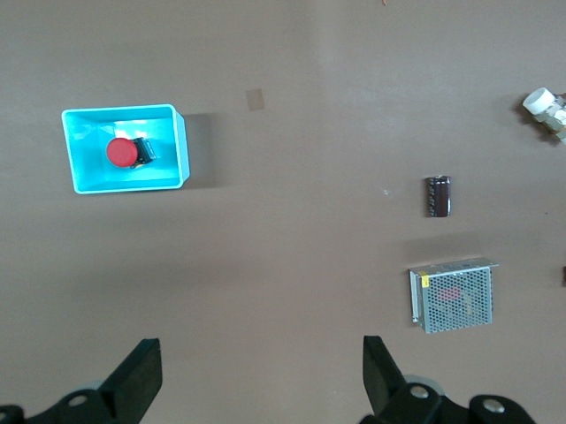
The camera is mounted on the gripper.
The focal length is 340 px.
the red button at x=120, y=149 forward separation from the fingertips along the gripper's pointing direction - 11 inches
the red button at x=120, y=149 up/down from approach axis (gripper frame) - up 5 inches
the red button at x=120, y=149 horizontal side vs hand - left
